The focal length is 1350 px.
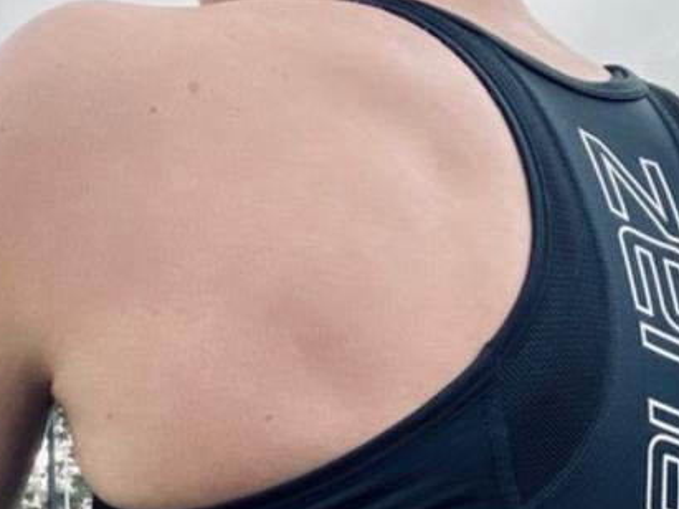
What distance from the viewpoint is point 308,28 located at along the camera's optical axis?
1045 mm

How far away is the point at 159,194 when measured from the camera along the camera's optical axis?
3.12 feet

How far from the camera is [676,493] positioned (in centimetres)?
109

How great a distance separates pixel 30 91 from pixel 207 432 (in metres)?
0.28

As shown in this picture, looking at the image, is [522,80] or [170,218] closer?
[170,218]

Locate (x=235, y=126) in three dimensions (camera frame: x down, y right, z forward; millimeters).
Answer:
(-93, -76, 974)

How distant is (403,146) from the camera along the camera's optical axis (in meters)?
1.01

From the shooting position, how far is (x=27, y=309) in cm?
97

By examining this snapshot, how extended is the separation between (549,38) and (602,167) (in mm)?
220

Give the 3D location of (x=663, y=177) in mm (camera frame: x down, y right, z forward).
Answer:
(-69, 287, 1215)

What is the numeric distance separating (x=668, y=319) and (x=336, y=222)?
0.32m

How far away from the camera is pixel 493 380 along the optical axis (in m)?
0.97

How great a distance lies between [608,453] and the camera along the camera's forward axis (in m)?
1.02

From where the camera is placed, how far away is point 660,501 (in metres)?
1.07

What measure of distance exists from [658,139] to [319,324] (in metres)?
0.46

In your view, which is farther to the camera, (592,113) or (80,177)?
(592,113)

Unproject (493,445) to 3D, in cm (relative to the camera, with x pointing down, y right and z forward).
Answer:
(13, 11, 96)

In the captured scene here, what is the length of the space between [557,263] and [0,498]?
1.54 feet

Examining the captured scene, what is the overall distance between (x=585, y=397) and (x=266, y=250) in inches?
10.4

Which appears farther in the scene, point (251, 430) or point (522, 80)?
point (522, 80)

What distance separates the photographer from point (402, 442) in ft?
3.06
